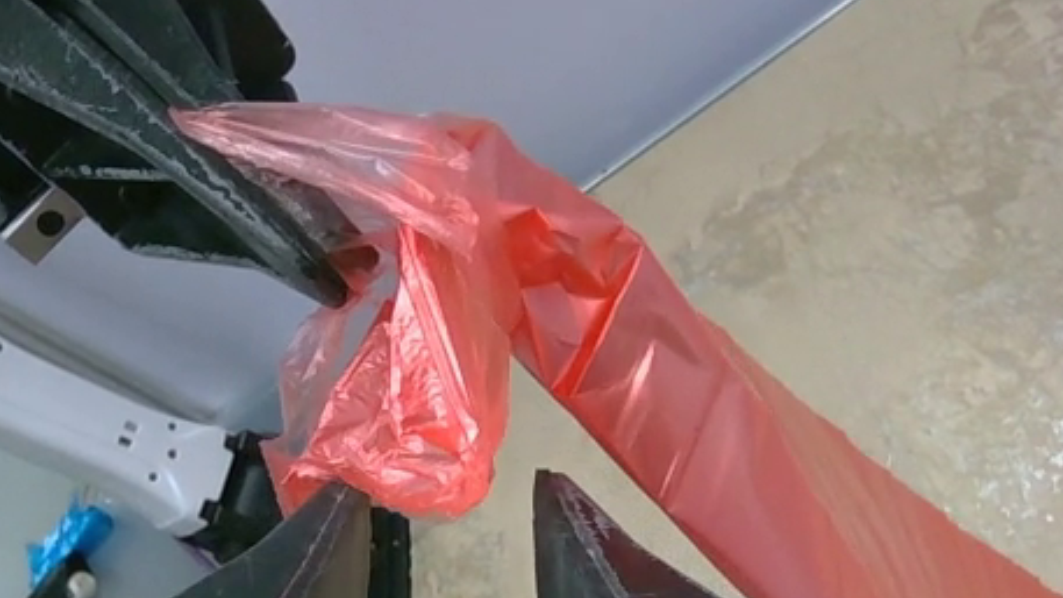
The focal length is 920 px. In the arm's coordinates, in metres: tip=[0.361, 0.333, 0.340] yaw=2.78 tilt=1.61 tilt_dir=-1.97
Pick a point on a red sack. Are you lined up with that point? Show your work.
Red sack: at (501, 264)
Spot straight below the gripper: (447, 487)
Error right in the picture ~ 0.027 m
Error up in the picture ~ 0.018 m
Picture right, in the arm's axes = (cos(yaw), sin(yaw)) = (cos(2.78), sin(2.78)) = (-0.935, 0.354)
Picture up, in the arm's axes = (-sin(yaw), cos(yaw)) = (-0.354, -0.935)
Move = error right * picture right + error up * picture up = 0.027 * (-0.935, 0.354) + 0.018 * (-0.354, -0.935) = (-0.032, -0.007) m
New position = tip + move = (0.361, 0.333) + (-0.032, -0.007) = (0.329, 0.326) m
Distance to move = sqrt((-0.032)**2 + (-0.007)**2) = 0.033 m
Lined up (within 0.02 m)? 0.033 >= 0.02, so no
